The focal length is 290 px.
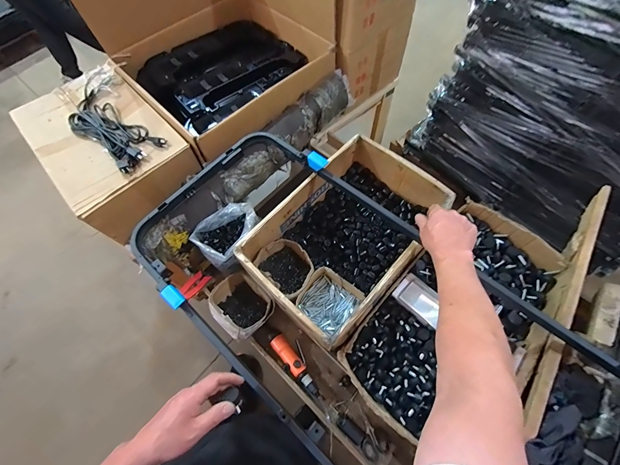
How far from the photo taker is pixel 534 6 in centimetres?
92.4

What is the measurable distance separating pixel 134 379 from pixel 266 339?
1.320m

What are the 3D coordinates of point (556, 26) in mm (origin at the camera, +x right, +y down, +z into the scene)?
(788, -661, 916)

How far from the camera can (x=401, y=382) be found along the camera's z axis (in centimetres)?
69.6

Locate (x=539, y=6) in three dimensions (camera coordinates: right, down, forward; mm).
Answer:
(736, -725, 916)

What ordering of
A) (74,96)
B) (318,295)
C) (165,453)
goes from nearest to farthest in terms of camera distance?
(165,453) → (318,295) → (74,96)

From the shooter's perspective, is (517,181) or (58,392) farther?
(58,392)

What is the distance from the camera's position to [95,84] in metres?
0.942

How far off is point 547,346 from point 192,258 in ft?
3.160

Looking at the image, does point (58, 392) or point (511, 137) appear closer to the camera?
point (511, 137)

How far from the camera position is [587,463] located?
1.715 ft

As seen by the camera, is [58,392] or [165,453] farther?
[58,392]

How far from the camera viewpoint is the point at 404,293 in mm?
769

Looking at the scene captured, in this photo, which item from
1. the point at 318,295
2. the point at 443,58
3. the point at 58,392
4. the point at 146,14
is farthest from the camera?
the point at 443,58

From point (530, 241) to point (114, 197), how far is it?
1119 mm

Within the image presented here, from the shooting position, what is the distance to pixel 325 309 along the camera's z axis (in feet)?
2.632

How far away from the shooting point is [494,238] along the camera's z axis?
2.732 ft

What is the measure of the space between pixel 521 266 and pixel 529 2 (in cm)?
85.9

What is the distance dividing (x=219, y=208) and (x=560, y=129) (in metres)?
1.262

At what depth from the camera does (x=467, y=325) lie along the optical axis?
36.1 centimetres

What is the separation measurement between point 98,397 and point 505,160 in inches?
95.67

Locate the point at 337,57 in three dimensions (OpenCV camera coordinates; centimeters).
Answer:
(9.5, -61.2, 99.9)

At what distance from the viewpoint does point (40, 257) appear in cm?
172.3
